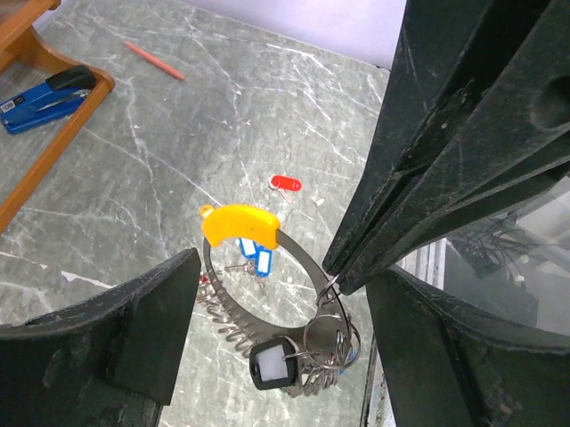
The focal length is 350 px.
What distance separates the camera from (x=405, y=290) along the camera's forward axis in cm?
10.6

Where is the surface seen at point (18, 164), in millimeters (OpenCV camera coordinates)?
(-399, -78, 517)

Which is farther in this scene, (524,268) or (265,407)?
(524,268)

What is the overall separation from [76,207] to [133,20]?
0.428 m

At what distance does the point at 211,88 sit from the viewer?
0.647 metres

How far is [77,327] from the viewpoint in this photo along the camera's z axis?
6.9cm

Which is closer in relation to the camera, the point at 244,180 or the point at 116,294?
the point at 116,294

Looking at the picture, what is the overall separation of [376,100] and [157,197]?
467 millimetres

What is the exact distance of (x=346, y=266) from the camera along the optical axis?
0.110 m

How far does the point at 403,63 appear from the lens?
8.0 cm

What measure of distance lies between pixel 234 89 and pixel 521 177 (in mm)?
625

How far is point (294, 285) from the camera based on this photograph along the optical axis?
504mm

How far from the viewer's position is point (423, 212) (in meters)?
0.087

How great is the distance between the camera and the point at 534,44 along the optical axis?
0.201 feet

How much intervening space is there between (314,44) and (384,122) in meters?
0.803

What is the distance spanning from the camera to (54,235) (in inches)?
18.93

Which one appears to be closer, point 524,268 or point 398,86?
point 398,86

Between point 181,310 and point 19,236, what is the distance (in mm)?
480

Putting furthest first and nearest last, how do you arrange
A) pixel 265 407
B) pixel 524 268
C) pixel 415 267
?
1. pixel 524 268
2. pixel 415 267
3. pixel 265 407

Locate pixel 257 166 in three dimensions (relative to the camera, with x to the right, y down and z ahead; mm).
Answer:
(-44, -82, 586)

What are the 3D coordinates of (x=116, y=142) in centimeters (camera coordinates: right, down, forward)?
(-27.3, -11.9, 56.3)

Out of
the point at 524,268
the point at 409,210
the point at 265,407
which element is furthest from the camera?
the point at 524,268

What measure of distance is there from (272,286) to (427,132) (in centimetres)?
43.5
